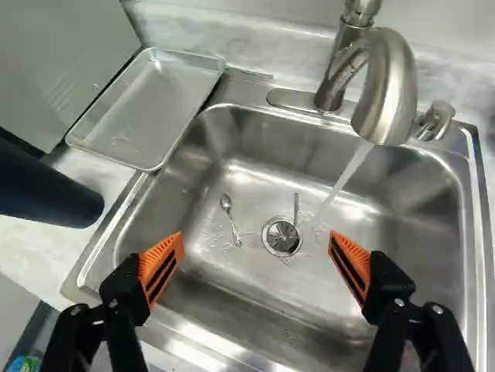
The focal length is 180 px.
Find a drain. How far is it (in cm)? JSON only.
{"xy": [282, 239], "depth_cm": 49.0}
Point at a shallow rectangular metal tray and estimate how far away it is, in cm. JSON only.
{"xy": [138, 119], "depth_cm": 38.3}
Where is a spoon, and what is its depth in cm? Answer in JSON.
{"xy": [226, 203], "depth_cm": 51.8}
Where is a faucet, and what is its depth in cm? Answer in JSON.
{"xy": [384, 119], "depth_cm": 14.8}
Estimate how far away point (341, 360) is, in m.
0.301
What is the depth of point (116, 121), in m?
0.386
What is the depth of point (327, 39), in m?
0.337
